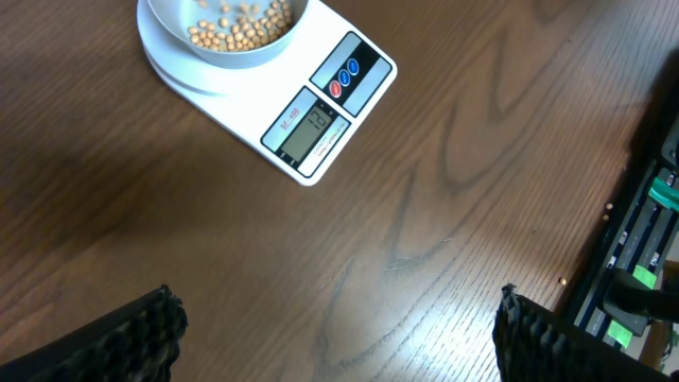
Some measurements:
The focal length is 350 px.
- how far is the scale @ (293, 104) off the gripper line vertically in the hand cam
(in mm) Leave out the unit. Count up as positive.
= 6
- is it lined up with the display within 10 mm or not
= nope
- How far laterally do the gripper fingers have to travel to be aligned with the scale in mm? Leave out the unit. Positive means left.
= 44
- how far till the fingertips are even with the scale
(in mm) Leave out the unit.
= 241
